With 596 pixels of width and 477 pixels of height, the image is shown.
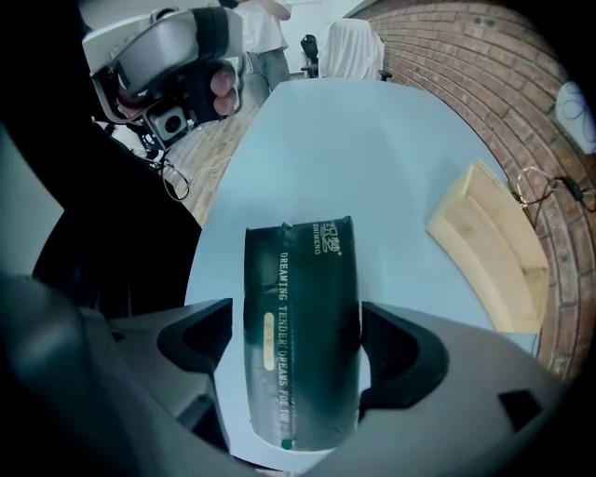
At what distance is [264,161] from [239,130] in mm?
2796

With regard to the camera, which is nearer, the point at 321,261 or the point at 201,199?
the point at 321,261

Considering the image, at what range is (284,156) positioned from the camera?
0.252 m

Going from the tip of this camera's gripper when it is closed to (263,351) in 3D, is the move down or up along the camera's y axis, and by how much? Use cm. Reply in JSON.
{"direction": "down", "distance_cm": 2.2}

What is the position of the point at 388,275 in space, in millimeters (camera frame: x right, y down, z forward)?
(115, 49, 151)

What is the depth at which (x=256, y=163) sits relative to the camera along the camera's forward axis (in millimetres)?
259

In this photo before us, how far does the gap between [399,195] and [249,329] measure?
25.4 cm

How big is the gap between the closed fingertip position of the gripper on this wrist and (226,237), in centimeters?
15.2

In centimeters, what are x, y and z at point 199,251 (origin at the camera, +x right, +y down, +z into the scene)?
(-15.9, 2.5, 20.8)

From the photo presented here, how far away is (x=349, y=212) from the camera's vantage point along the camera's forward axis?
0.189 metres

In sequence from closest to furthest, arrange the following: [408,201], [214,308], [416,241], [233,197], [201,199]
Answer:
1. [214,308]
2. [416,241]
3. [408,201]
4. [233,197]
5. [201,199]

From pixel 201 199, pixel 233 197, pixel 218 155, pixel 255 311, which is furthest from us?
pixel 218 155

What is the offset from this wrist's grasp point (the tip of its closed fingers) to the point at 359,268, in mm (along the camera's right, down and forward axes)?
(86, -13, 54)

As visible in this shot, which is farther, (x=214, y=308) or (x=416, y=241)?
(x=416, y=241)

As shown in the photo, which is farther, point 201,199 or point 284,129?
point 201,199

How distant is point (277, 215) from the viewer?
20.6 cm

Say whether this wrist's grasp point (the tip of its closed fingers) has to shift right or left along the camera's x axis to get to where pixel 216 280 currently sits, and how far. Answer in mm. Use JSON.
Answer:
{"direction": "left", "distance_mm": 108}

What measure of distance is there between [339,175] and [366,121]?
21.1 cm

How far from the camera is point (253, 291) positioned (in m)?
0.092

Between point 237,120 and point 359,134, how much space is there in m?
3.372

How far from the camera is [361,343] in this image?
69 millimetres

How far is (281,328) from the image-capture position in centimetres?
7.9

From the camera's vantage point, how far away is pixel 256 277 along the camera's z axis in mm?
96

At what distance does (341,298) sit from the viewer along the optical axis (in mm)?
83

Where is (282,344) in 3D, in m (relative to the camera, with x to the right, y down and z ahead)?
(-0.008, 0.068, 0.075)

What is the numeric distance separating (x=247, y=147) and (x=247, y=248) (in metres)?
0.291

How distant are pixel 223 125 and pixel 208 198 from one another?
2131 millimetres
